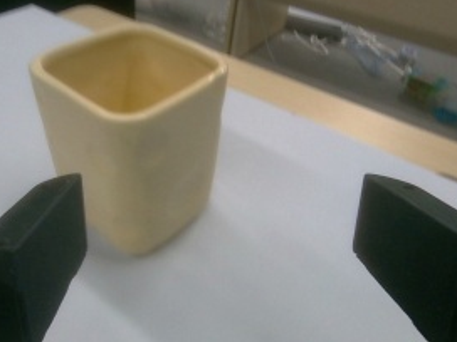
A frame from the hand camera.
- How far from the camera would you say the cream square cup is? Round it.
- 0.24 meters.
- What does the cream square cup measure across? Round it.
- 0.10 meters.
